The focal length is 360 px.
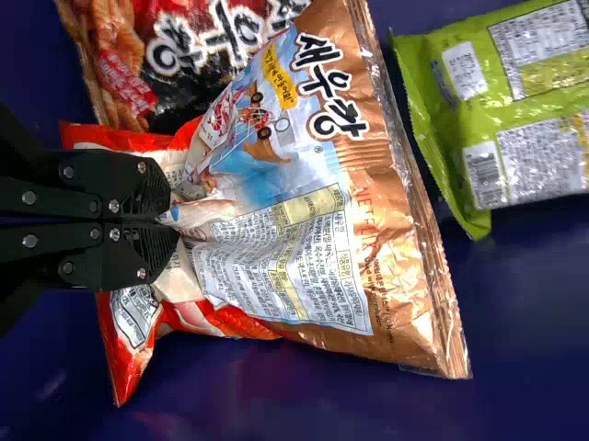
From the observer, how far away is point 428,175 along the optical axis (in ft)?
0.791
